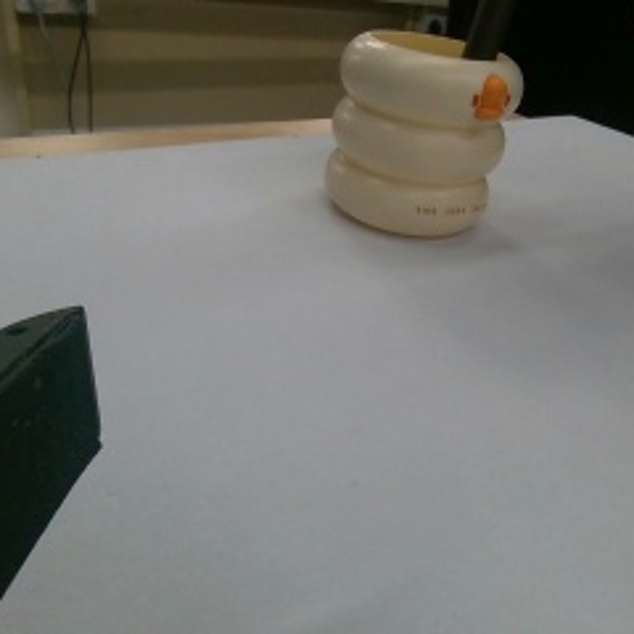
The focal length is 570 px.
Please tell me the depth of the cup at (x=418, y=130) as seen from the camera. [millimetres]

Approx. 300 mm

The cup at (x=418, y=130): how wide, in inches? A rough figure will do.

Approx. 4 in

